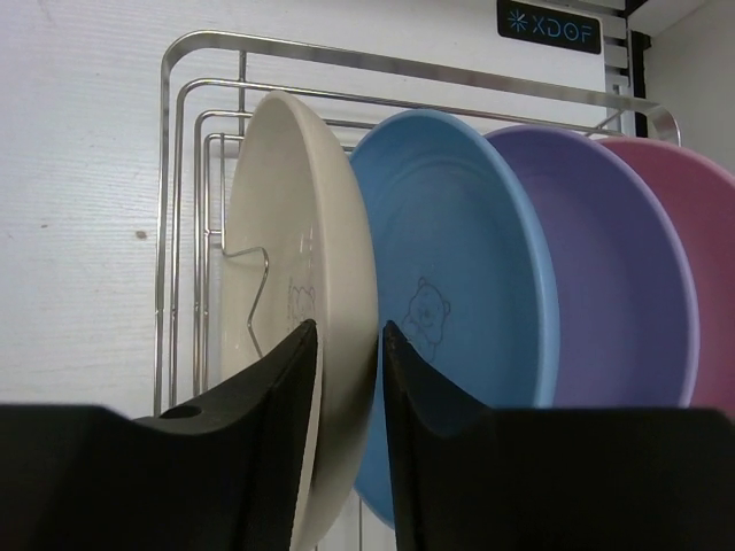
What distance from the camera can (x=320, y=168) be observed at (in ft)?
0.468

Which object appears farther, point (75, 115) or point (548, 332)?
point (75, 115)

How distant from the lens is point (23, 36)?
0.910 feet

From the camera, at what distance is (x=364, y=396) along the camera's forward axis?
0.138 metres

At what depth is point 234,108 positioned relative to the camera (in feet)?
1.016

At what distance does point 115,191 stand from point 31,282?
75 mm

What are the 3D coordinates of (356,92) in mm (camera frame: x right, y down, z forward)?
(-8, -142, 335)

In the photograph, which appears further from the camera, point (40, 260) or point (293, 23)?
point (293, 23)

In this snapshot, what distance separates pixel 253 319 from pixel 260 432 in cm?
19.9

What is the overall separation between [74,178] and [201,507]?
0.974 ft

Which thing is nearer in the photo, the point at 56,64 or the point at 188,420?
the point at 188,420

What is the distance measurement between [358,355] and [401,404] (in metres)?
0.054

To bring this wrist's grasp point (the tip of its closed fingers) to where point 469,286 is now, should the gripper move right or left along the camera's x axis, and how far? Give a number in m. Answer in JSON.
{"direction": "right", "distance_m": 0.052}

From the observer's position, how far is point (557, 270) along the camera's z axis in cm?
22.9

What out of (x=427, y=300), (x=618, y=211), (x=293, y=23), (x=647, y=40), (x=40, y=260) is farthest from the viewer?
(x=647, y=40)

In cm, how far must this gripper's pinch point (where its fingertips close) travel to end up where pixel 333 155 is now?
5.9

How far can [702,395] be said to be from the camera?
0.693 ft

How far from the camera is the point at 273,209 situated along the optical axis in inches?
9.38

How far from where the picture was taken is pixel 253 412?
0.073 meters

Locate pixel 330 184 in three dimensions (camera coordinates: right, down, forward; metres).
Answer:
(-0.012, -0.031, 0.142)

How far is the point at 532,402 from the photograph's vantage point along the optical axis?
0.144m

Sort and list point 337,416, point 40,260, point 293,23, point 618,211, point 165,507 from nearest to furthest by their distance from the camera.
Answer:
1. point 165,507
2. point 337,416
3. point 618,211
4. point 40,260
5. point 293,23

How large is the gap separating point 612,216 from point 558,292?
5.0 centimetres

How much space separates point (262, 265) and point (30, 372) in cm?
16.0

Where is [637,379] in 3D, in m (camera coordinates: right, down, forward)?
(0.112, 0.040, 0.185)

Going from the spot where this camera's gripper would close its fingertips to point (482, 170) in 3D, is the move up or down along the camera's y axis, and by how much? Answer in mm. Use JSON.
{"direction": "up", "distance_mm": 60}

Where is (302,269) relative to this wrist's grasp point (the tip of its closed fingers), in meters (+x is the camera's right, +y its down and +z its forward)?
(-0.026, -0.023, 0.074)
